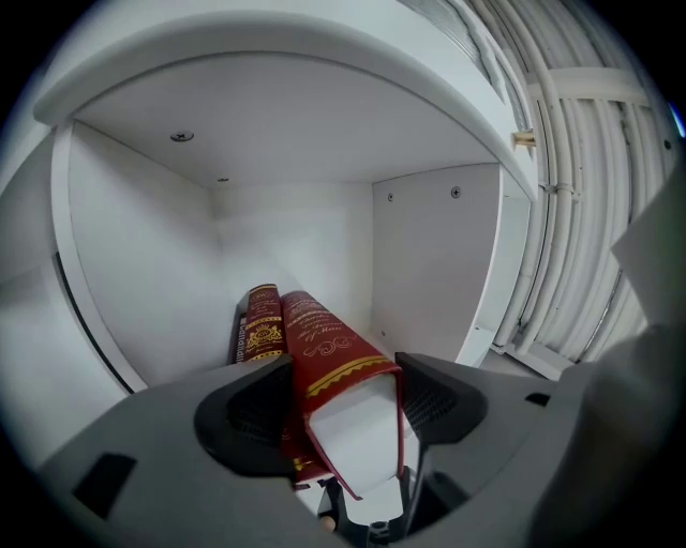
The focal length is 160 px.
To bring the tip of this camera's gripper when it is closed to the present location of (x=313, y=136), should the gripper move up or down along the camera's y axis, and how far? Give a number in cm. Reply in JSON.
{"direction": "up", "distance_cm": 17.2}

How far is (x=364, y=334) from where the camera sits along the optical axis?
43.6cm

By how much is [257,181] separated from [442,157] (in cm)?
25.0

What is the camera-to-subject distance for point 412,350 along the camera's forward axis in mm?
303

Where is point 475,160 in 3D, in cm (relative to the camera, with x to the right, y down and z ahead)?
(14.8, -13.0, 12.9)

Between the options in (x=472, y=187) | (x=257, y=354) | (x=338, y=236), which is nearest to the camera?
(x=257, y=354)

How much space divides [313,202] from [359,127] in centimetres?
18.7

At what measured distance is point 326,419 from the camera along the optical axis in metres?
0.06

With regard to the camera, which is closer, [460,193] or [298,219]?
[460,193]

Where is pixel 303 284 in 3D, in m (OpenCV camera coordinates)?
(-0.078, 0.018, 0.315)

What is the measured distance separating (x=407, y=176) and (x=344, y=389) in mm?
296

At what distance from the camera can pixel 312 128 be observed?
3.92 inches

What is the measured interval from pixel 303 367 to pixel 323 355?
13 mm

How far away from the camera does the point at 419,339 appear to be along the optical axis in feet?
0.93

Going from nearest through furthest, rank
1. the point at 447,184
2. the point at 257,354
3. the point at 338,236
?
1. the point at 257,354
2. the point at 447,184
3. the point at 338,236

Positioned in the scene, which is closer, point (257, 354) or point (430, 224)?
point (257, 354)

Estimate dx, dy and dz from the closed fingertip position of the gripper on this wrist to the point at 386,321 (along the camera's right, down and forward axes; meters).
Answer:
(0.094, 0.058, 0.260)

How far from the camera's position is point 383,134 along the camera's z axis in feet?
0.36

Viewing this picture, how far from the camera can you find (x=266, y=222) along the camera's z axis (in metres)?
0.25

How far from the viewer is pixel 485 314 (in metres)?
0.40

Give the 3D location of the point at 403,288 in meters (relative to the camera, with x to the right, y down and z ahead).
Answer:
(0.117, 0.026, 0.303)

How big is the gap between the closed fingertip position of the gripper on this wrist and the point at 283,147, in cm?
18.7

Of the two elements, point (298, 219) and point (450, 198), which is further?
point (298, 219)

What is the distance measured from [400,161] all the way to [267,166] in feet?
0.54

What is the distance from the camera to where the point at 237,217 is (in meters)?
0.23

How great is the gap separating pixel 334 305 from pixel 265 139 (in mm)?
321

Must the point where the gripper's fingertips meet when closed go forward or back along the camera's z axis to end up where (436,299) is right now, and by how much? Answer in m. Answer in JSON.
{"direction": "forward", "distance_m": 0.127}
